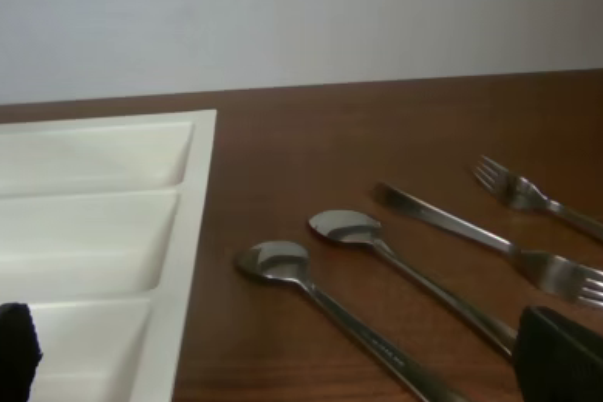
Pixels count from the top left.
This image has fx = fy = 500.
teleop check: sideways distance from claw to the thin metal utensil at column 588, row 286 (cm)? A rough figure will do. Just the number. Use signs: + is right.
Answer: 20
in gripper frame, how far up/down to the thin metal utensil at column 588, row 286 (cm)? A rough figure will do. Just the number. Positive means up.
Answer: -14
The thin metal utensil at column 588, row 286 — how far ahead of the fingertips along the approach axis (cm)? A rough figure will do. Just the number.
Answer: 18
